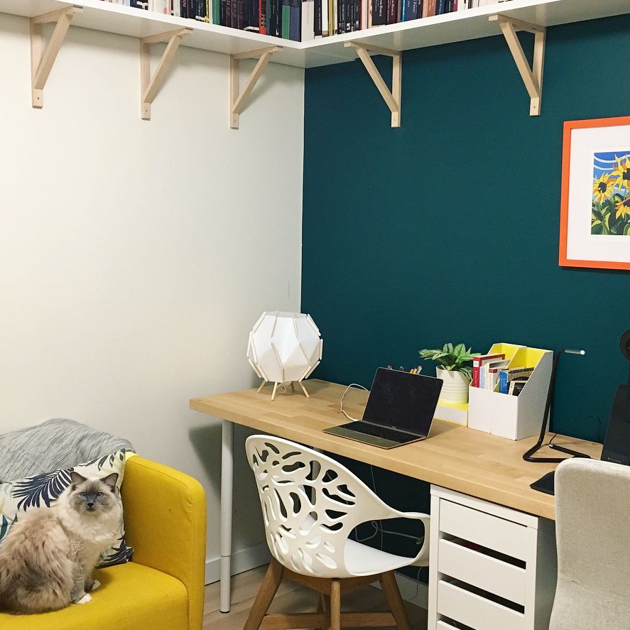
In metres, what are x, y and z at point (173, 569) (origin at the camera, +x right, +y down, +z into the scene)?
(-0.43, 0.78, 2.52)

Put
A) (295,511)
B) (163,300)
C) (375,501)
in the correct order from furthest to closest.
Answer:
(163,300) > (295,511) > (375,501)

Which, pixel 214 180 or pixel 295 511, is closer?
pixel 295 511

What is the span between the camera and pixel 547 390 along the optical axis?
274 centimetres

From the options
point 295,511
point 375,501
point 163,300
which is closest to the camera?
point 375,501

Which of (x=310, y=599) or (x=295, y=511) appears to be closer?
(x=295, y=511)

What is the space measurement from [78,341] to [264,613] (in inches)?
47.2

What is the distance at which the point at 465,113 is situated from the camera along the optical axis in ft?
9.86

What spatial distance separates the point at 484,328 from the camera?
3.01 metres

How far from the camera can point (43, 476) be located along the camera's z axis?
8.38 feet

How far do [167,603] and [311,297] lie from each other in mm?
1621

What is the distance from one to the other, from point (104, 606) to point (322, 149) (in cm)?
208

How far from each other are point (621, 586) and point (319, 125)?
2.37 m

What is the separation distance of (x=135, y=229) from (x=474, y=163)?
130 cm

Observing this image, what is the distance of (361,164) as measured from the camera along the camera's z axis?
134 inches

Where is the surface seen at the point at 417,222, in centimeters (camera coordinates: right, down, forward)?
(40, -36, 320)

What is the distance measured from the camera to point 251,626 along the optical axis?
2.51 metres

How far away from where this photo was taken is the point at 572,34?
267cm

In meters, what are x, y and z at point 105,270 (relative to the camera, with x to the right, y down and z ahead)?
(-0.78, -0.16, 3.07)

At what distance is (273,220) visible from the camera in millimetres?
3588

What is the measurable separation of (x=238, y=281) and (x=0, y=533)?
148 centimetres

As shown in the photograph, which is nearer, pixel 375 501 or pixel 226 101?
pixel 375 501

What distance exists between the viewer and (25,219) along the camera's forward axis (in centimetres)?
283
